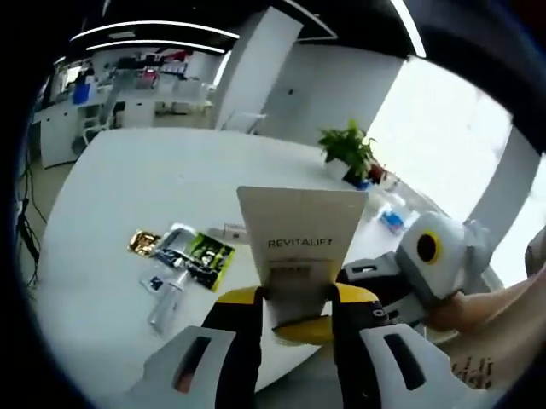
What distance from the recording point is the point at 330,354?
254 millimetres

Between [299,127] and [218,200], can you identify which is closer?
[218,200]

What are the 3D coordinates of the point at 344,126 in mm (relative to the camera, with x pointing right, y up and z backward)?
(776, 1208, -2349)

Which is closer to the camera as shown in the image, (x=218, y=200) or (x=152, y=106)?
(x=218, y=200)

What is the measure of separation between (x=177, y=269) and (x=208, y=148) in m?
0.644

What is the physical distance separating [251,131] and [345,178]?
0.922 metres

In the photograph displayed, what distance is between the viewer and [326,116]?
248.6 centimetres

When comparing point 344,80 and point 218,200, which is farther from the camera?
point 344,80

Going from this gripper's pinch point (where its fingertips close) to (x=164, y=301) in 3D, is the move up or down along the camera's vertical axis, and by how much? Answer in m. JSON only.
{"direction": "down", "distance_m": 0.092}

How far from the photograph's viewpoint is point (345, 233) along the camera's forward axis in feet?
0.270

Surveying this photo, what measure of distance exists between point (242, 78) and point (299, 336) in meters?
2.853

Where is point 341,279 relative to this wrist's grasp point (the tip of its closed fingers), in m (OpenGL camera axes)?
(0.051, -0.016, -0.036)

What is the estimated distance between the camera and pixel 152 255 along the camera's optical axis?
27.2cm

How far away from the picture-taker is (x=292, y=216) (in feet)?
0.247

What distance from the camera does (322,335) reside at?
10.8 cm

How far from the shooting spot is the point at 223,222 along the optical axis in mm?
436

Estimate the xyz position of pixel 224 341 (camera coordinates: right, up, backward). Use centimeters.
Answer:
(-2.5, -5.1, -5.3)

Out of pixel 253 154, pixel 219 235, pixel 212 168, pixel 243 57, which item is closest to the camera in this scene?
pixel 219 235

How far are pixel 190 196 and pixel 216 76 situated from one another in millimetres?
5676

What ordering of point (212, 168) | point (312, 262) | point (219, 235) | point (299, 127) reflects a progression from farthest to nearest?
point (299, 127) > point (212, 168) > point (219, 235) > point (312, 262)

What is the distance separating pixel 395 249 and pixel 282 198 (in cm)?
80.1

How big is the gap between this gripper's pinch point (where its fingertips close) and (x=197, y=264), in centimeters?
26.4

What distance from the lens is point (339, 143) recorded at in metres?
0.975

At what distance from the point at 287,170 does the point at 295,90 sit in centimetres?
264.5

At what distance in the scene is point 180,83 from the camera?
190.7 cm

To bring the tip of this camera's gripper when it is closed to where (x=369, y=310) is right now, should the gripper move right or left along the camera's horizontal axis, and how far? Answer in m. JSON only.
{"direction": "right", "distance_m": 0.040}

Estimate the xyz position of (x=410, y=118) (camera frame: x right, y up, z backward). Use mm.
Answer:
(1531, 1171, -1709)
